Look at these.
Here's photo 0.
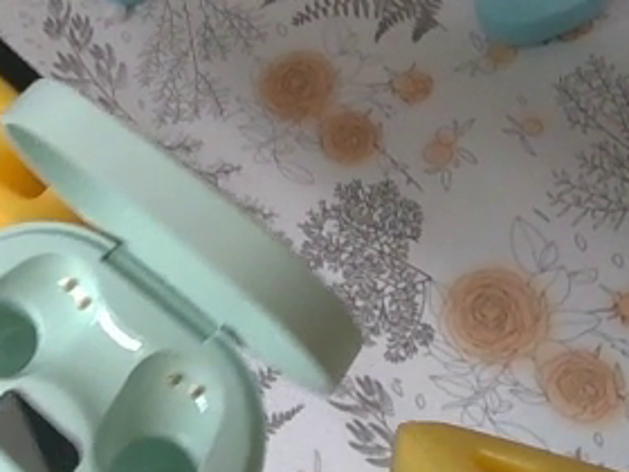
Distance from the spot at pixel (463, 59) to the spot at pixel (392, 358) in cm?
14.8cm
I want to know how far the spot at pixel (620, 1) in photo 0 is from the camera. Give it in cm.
42.6cm
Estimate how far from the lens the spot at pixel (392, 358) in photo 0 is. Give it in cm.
38.5cm
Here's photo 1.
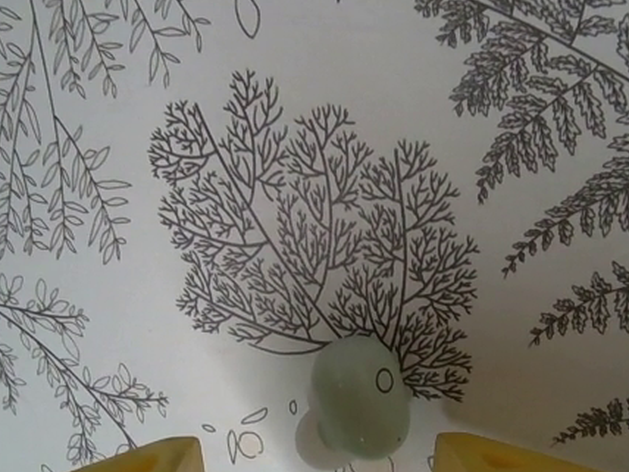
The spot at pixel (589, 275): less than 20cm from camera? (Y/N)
Y
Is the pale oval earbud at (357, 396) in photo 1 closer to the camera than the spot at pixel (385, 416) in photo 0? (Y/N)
Y
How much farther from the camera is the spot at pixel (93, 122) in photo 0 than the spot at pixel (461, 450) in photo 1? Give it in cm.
2.5cm
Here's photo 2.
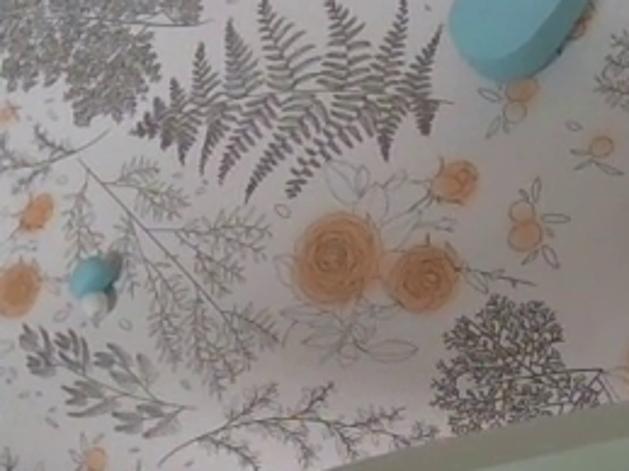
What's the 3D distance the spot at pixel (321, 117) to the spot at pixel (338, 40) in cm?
3.7cm
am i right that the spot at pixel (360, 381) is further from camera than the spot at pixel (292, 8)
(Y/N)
N
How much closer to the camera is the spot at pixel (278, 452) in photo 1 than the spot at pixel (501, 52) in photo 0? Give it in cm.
31.2cm
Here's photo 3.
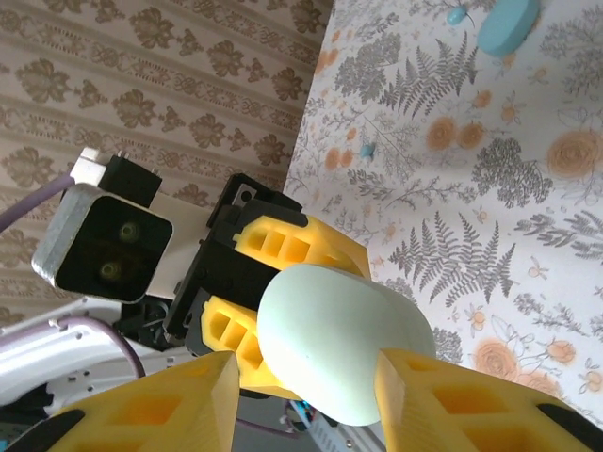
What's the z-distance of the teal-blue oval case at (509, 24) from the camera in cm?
34.9cm
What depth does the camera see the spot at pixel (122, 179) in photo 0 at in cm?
10.5cm
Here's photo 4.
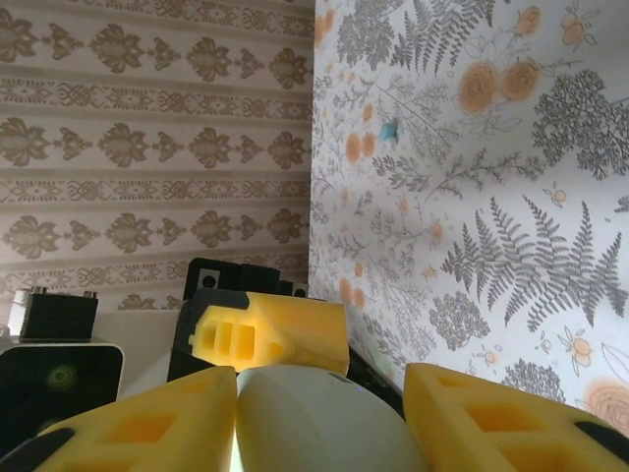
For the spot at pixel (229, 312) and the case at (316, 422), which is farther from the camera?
the spot at pixel (229, 312)
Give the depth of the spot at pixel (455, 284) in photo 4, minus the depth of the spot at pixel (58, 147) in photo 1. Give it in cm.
22.9cm
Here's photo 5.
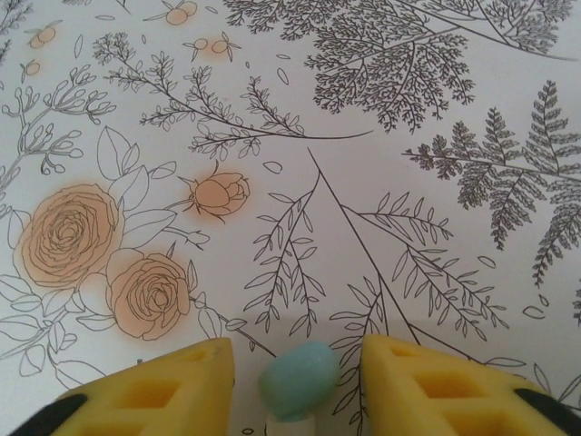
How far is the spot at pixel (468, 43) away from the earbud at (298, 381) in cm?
12.7cm
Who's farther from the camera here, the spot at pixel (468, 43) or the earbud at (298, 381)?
the spot at pixel (468, 43)
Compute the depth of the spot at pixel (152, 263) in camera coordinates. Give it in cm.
11.6cm
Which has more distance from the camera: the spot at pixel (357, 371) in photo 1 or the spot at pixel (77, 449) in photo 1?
the spot at pixel (77, 449) in photo 1
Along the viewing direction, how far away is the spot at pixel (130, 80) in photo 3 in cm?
64.0cm
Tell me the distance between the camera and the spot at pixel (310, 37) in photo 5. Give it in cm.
14.0cm
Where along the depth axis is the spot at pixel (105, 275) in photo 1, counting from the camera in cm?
12.5cm
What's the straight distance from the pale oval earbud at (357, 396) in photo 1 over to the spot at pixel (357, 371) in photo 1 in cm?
0.4cm
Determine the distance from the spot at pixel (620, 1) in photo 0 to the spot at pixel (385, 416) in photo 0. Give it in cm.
22.2cm
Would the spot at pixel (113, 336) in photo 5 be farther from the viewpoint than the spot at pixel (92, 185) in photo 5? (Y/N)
N
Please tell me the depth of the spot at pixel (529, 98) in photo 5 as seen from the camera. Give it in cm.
11.5cm
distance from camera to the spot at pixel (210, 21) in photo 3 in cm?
67.5cm
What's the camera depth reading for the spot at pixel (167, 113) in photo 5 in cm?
13.8cm
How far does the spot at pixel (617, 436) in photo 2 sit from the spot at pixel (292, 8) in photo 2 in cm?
40.1cm
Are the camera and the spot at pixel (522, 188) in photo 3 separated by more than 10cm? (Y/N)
Y
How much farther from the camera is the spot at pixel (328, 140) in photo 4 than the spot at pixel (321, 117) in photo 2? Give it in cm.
16.5cm
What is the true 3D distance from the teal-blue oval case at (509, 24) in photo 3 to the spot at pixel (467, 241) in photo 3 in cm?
21.3cm
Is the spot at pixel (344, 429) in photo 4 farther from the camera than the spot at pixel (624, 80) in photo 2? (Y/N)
N
